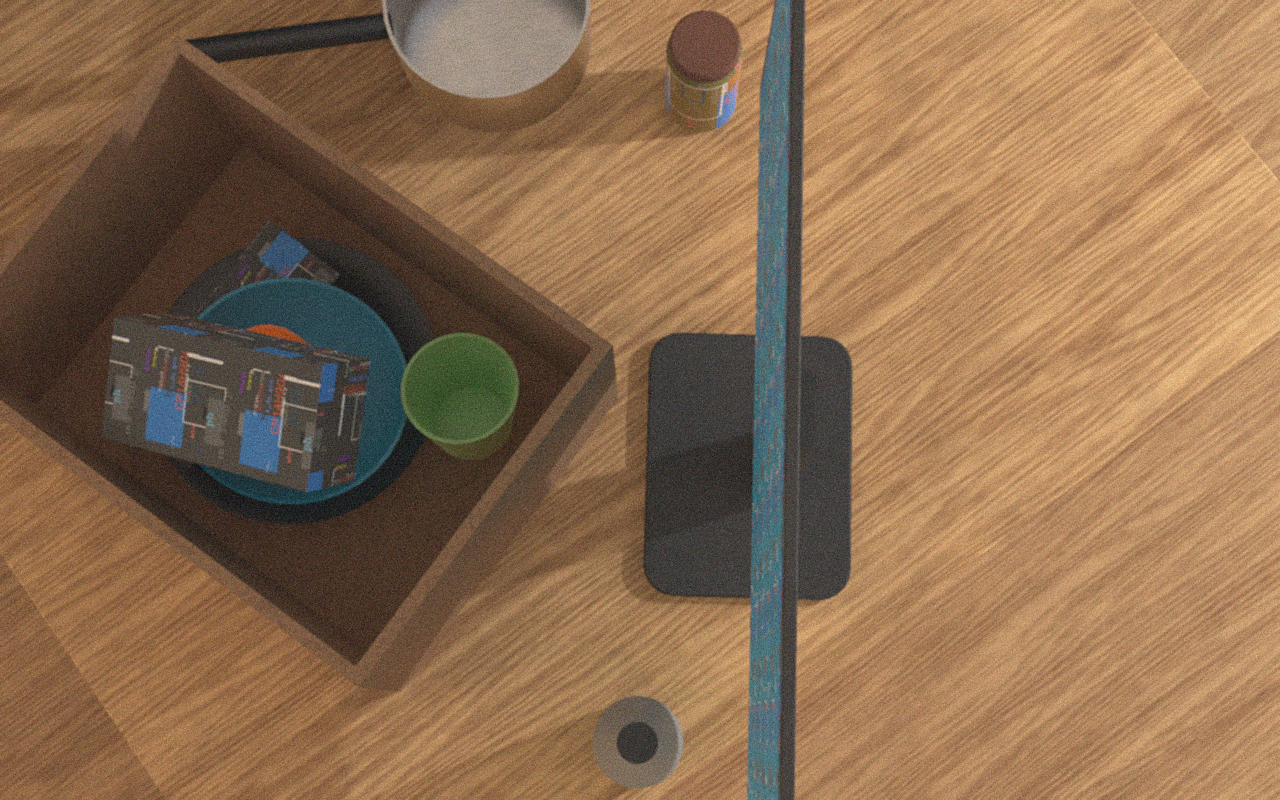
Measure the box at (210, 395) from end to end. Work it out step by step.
Actual size ≈ 18.9 cm
Endpoints: (108, 372), (360, 430)
Apparent size = √((360 − 108)² + (430 − 372)²) = 259 px
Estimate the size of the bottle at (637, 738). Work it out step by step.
Actual size ≈ 6.6 cm
Endpoints: (637, 696), (637, 787)
Apparent size = 787 − 696 = 91 px
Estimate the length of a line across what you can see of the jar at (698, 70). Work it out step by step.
Actual size ≈ 5.9 cm
Endpoints: (666, 69), (740, 72)
Apparent size = √((740 − 666)² + (72 − 69)²) = 74 px
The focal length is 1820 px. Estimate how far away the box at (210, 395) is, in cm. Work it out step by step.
Depth = focal length × actual size / apparent size = 1820 × 18.9 / 259 = 132.8 cm
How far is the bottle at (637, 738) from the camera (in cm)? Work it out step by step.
Depth = focal length × actual size / apparent size = 1820 × 6.6 / 91 = 132.0 cm
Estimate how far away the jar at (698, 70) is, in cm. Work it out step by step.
Depth = focal length × actual size / apparent size = 1820 × 5.9 / 74 = 145.1 cm
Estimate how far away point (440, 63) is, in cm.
156.9
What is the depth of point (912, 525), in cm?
150.2
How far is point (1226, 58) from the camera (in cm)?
228.5
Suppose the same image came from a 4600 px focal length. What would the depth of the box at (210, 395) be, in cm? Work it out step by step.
Depth = focal length × actual size / apparent size = 4600 × 18.9 / 259 = 335.7 cm
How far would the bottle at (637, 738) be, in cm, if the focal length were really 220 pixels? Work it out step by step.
Depth = focal length × actual size / apparent size = 220 × 6.6 / 91 = 16.0 cm
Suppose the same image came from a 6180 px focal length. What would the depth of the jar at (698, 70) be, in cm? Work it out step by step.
Depth = focal length × actual size / apparent size = 6180 × 5.9 / 74 = 492.7 cm
